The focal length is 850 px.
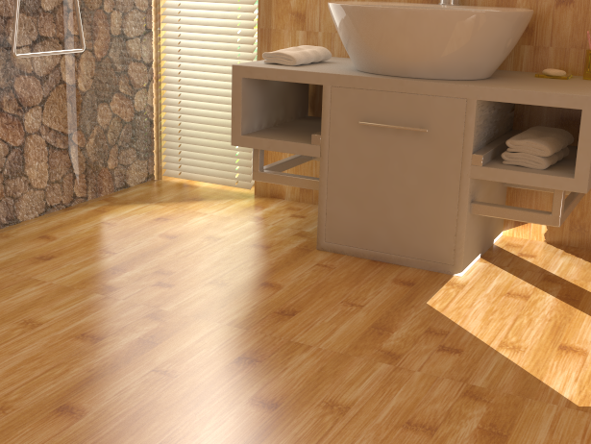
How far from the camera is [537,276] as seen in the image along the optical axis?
8.46 ft

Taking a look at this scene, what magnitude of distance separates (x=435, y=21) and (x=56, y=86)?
1351 millimetres

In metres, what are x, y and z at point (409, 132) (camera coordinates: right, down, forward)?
(0.34, -0.27, 2.52)

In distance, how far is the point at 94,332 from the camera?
209cm

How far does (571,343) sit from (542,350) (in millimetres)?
95

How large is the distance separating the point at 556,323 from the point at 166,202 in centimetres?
160

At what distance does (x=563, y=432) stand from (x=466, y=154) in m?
0.97

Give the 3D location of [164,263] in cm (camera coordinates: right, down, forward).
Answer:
(-40, 13, 258)

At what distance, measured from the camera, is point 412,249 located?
2.60 m

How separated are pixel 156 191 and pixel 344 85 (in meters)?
1.13

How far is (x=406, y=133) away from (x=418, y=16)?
342 mm

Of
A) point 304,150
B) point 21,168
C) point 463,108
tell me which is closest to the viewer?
point 463,108

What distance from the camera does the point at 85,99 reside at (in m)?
3.09

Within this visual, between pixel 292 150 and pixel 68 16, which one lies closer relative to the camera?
pixel 292 150

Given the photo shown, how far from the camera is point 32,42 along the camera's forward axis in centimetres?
281

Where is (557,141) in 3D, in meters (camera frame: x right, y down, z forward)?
(0.76, -0.23, 2.47)

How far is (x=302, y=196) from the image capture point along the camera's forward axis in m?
3.31

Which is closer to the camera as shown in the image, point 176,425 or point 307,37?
point 176,425

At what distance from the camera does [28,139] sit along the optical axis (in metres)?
2.87

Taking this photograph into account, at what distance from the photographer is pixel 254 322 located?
218 centimetres

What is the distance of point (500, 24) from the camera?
2.41 metres

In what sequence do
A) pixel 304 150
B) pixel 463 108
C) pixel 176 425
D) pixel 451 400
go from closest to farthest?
pixel 176 425 → pixel 451 400 → pixel 463 108 → pixel 304 150
